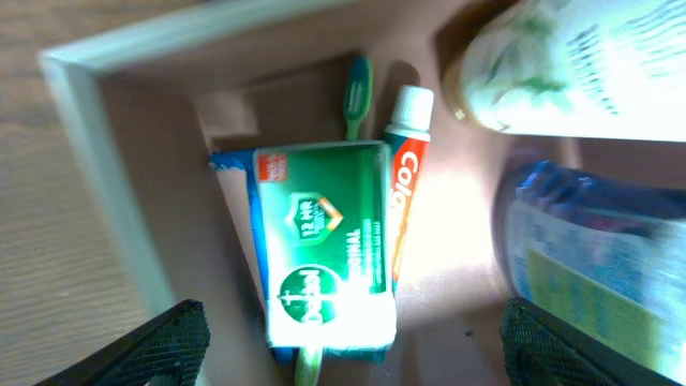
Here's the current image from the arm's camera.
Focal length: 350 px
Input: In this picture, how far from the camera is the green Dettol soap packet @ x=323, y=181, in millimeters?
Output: 133
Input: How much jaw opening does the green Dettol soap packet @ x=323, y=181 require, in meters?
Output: 0.047
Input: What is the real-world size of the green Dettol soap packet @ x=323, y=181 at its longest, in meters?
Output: 0.082
